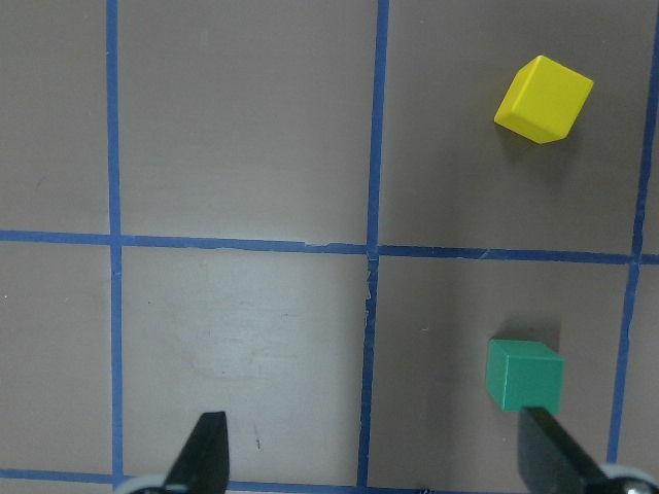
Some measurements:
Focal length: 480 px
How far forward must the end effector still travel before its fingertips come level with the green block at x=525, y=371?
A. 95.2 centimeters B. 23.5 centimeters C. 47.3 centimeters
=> B
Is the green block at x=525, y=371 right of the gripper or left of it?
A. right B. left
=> A
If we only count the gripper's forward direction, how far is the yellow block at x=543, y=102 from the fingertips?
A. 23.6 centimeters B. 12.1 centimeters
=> A
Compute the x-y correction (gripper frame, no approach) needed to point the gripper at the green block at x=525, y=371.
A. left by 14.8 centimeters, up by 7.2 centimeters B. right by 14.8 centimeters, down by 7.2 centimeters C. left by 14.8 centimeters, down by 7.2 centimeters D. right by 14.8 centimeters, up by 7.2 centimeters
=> B
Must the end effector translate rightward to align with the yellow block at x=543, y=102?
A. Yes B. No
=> A
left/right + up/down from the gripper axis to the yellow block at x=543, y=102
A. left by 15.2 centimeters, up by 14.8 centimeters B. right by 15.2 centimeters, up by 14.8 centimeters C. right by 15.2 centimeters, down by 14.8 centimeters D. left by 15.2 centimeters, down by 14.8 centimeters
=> B
